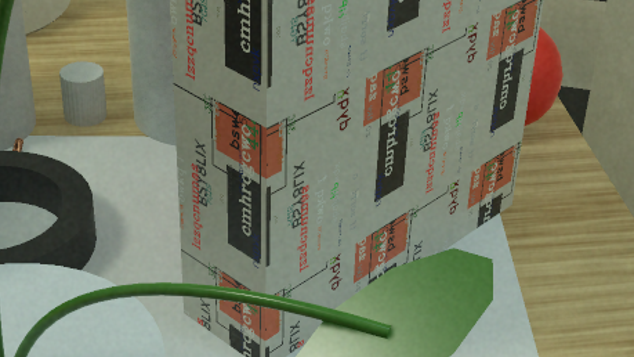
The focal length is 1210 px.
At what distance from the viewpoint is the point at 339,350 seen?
336mm

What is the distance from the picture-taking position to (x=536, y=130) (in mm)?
756

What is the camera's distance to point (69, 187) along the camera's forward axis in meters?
0.65

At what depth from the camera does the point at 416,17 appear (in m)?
0.54

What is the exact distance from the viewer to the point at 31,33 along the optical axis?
837 millimetres

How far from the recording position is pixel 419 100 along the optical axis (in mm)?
566

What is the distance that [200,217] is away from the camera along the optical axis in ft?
1.81

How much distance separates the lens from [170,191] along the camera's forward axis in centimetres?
68.6

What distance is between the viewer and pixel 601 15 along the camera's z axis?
248.3cm
